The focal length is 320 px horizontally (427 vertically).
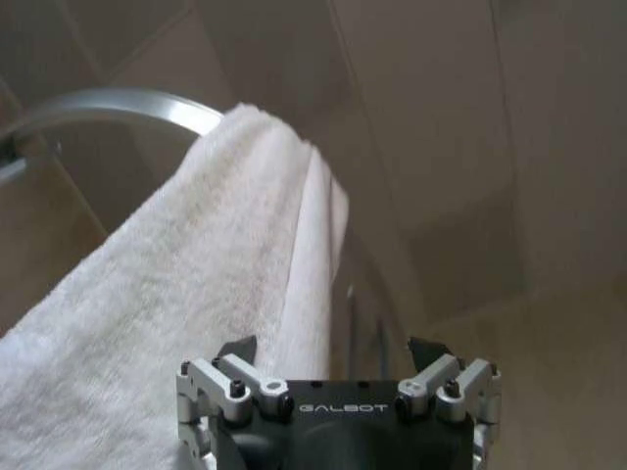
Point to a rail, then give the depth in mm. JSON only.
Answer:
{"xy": [147, 102], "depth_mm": 453}

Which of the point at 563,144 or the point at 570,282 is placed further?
the point at 570,282

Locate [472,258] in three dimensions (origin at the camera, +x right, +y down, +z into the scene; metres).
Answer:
(0.446, 0.042, 0.897)

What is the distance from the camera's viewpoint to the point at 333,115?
79.1 centimetres

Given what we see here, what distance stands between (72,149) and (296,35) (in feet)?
2.335

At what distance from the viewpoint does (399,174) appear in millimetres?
830

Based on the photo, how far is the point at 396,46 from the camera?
2.341 ft

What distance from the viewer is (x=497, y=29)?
0.677m

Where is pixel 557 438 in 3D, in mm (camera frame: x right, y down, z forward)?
(522, 321, 676)

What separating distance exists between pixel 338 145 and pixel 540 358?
2.148 ft

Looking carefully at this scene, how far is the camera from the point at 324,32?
72.1cm

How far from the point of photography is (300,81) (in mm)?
770

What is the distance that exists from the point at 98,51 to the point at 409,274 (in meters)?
0.948

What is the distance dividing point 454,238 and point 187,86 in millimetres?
771

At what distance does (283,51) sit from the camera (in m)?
0.748

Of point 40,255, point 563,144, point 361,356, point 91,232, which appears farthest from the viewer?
point 91,232

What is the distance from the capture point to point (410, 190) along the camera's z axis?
842mm

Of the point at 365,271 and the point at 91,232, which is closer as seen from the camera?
the point at 365,271
